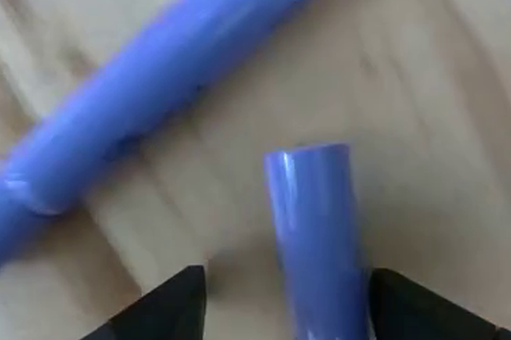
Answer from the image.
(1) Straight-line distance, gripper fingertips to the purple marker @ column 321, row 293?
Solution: ~0.5 in
